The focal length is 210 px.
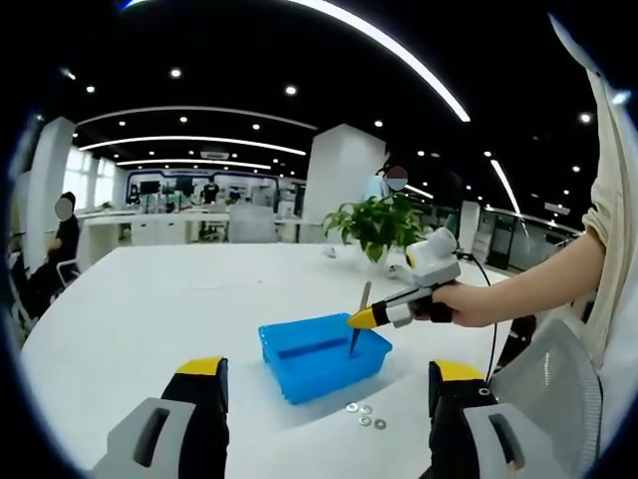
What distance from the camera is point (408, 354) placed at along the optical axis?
1.137 ft

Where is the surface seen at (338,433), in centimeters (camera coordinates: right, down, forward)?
(0.8, 19.8, 17.9)

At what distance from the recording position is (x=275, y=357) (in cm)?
23.3

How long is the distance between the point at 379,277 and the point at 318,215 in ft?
8.778

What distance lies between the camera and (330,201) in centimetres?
307.4

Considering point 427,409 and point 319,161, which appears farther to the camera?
point 319,161

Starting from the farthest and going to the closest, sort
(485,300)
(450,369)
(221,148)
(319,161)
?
(221,148), (319,161), (485,300), (450,369)

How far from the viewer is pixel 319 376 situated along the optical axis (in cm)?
21.7

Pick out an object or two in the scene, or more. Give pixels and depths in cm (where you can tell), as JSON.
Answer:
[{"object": "tweezers", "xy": [366, 292]}, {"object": "table", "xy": [151, 310]}, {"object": "blue container", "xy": [300, 368], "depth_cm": 28.3}]

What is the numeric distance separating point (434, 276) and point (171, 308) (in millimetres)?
503

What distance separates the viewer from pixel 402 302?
27.2 cm

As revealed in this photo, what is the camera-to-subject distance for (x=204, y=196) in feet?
14.208

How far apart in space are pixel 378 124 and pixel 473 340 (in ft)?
11.544

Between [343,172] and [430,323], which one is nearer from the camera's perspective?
[430,323]

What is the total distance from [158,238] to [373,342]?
2.606 meters

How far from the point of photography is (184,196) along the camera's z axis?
402.2 cm

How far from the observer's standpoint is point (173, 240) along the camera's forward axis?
1.971 m

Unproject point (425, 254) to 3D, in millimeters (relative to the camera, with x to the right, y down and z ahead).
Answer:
(131, -6, 275)
